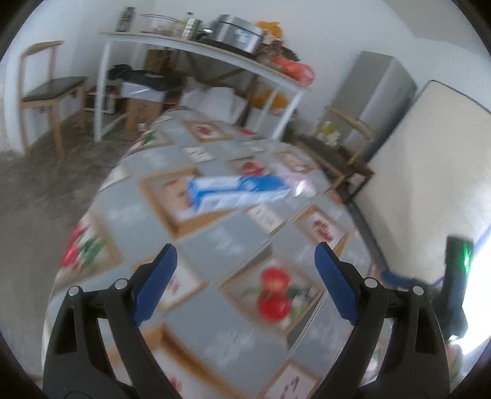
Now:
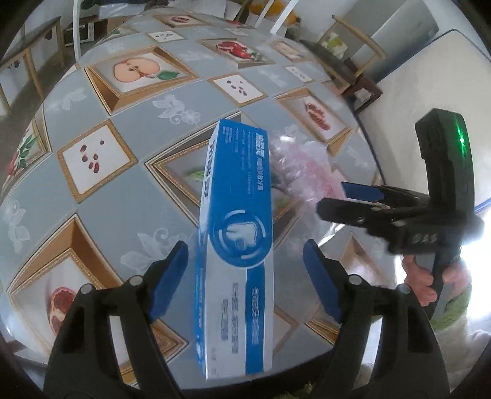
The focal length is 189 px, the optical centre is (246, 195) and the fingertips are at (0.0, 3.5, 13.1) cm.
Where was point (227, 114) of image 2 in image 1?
[262, 244]
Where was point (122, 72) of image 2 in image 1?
[174, 196]
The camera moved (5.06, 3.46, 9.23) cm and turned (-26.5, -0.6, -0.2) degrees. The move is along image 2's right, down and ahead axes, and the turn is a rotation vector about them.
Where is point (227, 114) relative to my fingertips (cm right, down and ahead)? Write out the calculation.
Match in image 1: (262, 244)
Lens distortion: too large to triangulate
Depth by eye ≈ 20.8 cm
Right of the camera ≈ -2.3 cm
Down from the camera ≈ -9.6 cm
From the fingertips = (right, down, depth) - fingertips = (-2.3, -9.6, 20.8) - (0.0, 3.5, 13.1) = (-2.3, -13.1, 7.7) cm
Would closing now pinch that exact spot? no
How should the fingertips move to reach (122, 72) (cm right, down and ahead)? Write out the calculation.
Match in image 1: (174, 196)
Lens distortion: too large to triangulate
Depth by eye ≈ 17.0 cm
Right of the camera ≈ -16.5 cm
Down from the camera ≈ -16.4 cm
From the fingertips = (right, down, depth) - fingertips = (-16.5, -16.4, 17.0) - (0.0, 3.5, 13.1) = (-16.5, -19.9, 3.9) cm
Would closing now pinch that exact spot? no
